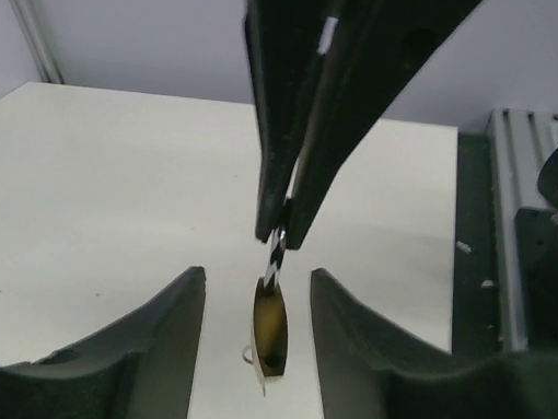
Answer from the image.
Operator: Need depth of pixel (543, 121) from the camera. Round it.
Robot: About 22 inches from the camera.
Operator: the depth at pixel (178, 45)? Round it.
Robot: About 26 inches.
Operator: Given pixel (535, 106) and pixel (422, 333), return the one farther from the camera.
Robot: That would be pixel (535, 106).
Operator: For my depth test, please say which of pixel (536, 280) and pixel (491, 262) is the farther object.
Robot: Pixel (491, 262), by depth.
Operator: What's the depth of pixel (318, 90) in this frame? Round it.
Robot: It's about 4 inches away.
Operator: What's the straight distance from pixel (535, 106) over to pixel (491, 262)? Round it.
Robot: About 11 inches, straight-line.
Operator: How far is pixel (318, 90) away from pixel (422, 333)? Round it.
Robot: The distance is about 11 inches.
